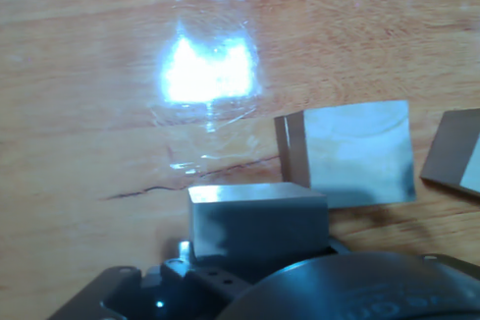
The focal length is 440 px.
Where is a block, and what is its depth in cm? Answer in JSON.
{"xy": [345, 143], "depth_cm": 25.3}
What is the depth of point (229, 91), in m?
0.375
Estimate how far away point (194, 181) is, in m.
0.380
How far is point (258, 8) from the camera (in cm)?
37.1
